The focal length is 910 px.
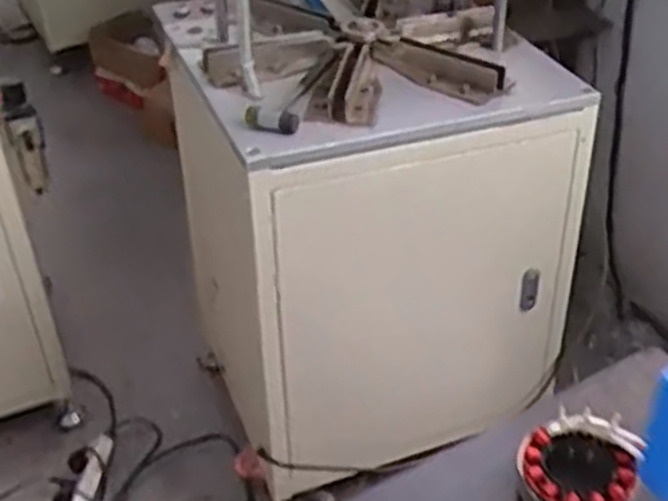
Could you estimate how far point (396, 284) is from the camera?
4.638 ft

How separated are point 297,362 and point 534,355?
16.05 inches

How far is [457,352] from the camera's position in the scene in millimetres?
1495

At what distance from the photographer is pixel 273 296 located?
133.8 cm

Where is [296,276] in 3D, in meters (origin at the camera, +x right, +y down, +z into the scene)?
(-0.053, 0.038, 1.331)

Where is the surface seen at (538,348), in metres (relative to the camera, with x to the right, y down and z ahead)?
(0.347, 0.167, 1.527)

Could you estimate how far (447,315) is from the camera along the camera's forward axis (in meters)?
1.460

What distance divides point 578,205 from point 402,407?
445 millimetres

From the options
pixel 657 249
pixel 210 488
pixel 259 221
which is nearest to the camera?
pixel 259 221

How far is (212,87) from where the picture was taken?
4.289 feet

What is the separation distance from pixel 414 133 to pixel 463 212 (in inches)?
7.15

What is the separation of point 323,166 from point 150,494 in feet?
2.631

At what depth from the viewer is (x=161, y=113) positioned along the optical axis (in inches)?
109.54

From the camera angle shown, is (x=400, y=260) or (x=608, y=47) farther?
(x=608, y=47)

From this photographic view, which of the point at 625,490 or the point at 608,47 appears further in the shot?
the point at 608,47

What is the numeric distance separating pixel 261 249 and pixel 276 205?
2.96 inches

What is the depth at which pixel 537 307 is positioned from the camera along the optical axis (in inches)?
58.43

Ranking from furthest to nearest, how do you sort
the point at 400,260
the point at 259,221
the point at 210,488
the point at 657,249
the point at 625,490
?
the point at 657,249, the point at 210,488, the point at 400,260, the point at 259,221, the point at 625,490

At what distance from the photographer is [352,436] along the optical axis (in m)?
1.527

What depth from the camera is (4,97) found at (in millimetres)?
1567

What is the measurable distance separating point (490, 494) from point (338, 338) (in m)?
0.761

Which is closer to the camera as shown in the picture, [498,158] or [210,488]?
[498,158]

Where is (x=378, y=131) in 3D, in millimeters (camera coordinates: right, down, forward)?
(60, -160, 1225)
